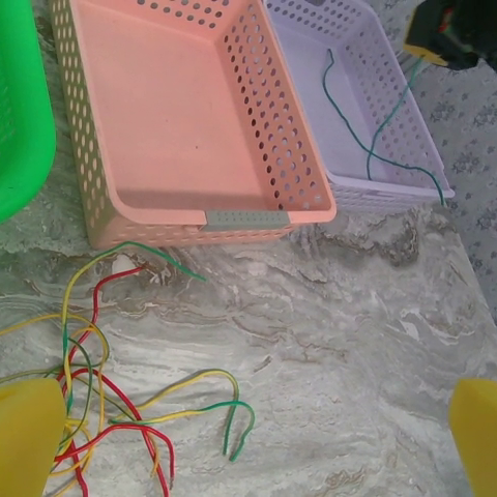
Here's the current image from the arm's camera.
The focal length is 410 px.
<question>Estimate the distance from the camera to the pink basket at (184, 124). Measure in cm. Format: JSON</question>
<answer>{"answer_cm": 41.5}</answer>
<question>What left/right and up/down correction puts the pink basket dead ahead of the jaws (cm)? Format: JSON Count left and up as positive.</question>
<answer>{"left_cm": 7.3, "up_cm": 0.8}</answer>
